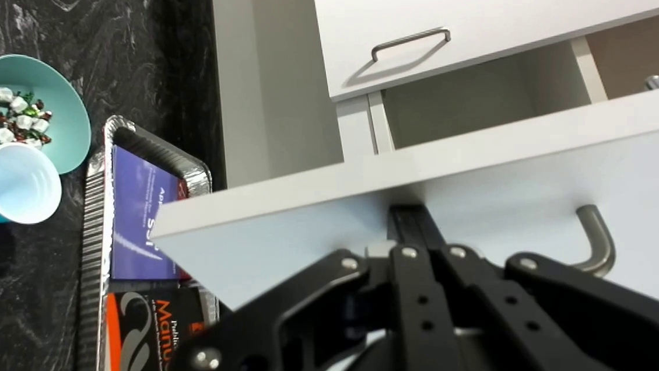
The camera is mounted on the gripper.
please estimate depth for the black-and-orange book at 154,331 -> 76.5 cm
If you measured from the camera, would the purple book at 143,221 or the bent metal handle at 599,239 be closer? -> the bent metal handle
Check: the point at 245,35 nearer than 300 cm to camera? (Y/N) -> Y
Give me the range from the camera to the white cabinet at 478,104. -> 81.3 cm
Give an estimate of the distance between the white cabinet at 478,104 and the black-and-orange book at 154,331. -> 72.8 cm
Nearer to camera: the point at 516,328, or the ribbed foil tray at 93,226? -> the point at 516,328
